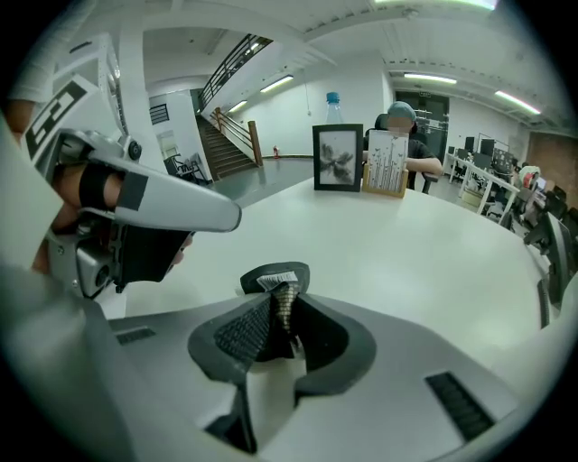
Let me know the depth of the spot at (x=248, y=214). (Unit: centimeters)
It's about 28.5 centimeters away.

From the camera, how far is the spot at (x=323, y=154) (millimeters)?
It's about 290 millimeters away.

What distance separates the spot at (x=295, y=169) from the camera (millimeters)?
Roughly 3033 millimeters from the viewpoint.

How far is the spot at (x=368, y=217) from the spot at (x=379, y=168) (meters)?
Just about 0.149 meters.

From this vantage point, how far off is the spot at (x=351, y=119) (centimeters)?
Its depth is about 253.4 centimeters.

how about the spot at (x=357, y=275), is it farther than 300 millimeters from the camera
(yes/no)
No

